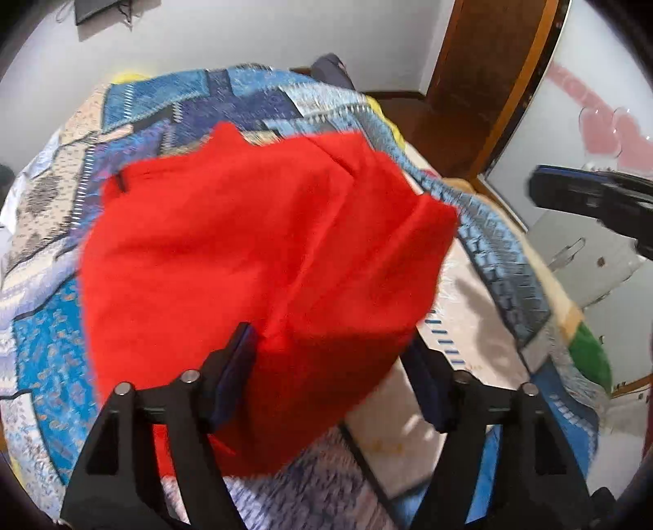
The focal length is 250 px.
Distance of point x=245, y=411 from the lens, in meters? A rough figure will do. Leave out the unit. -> 0.09
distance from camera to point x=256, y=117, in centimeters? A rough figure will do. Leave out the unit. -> 32
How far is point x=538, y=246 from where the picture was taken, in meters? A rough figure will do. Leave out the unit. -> 0.70
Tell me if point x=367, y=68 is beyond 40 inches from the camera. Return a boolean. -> true
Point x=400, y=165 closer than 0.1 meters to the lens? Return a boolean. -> false
